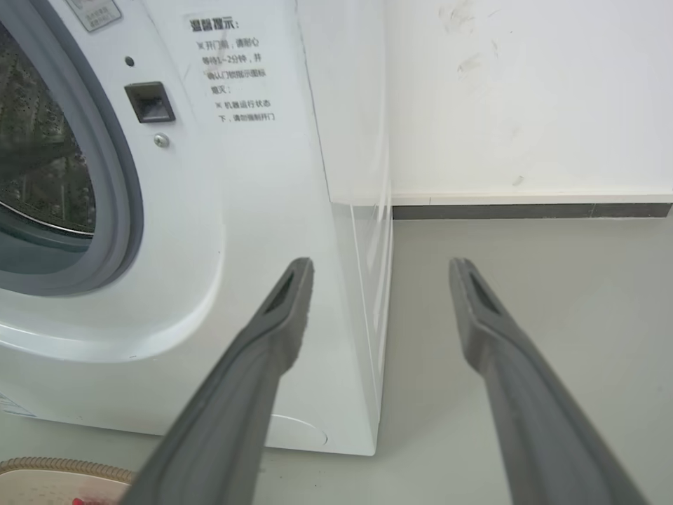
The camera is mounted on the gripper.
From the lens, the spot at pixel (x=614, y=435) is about 0.43 m away.
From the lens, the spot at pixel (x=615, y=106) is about 0.62 m away.
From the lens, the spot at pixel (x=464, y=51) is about 0.63 m away.
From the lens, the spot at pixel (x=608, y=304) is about 0.60 m away.
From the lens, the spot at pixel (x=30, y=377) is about 0.46 m away.
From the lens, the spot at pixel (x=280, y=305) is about 0.09 m away.
